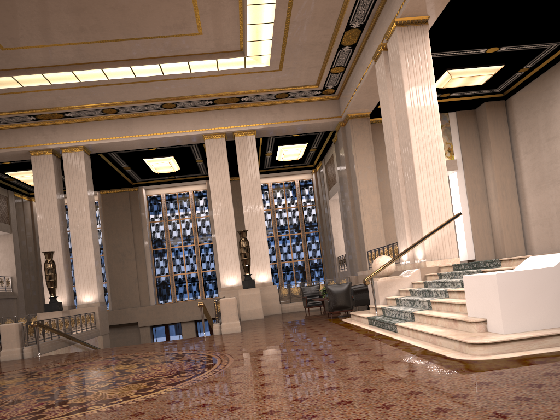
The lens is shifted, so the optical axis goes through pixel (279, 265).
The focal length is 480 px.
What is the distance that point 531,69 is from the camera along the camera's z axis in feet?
47.6

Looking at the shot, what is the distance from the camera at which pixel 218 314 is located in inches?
469

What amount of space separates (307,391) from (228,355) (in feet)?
10.7

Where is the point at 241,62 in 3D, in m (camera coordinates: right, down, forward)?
(-1.09, -5.72, 13.59)

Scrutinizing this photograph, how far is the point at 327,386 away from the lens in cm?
438

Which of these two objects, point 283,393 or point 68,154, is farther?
point 68,154

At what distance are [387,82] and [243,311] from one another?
756 cm

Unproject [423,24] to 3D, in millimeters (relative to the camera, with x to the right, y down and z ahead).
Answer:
(3108, -5217, 10431)

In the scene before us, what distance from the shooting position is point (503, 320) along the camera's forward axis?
17.2 ft

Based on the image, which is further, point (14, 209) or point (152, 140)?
point (14, 209)

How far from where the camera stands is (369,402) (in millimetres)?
3657

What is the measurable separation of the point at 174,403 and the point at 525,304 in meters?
3.83

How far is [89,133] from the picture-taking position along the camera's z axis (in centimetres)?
1606

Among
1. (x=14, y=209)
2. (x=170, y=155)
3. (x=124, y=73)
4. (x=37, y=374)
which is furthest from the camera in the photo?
(x=14, y=209)

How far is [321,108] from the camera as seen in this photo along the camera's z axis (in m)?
16.6

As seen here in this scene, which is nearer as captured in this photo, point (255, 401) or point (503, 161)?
point (255, 401)

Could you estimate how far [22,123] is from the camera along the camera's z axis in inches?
625

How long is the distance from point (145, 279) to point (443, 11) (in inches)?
670

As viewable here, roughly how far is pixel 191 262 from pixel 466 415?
835 inches

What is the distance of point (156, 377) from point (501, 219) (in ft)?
46.0

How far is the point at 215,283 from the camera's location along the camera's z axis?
2357 cm

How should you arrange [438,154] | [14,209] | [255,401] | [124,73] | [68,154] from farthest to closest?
[14,209]
[68,154]
[124,73]
[438,154]
[255,401]

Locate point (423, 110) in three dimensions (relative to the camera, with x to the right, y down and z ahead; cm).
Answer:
(307, -332, 1034)
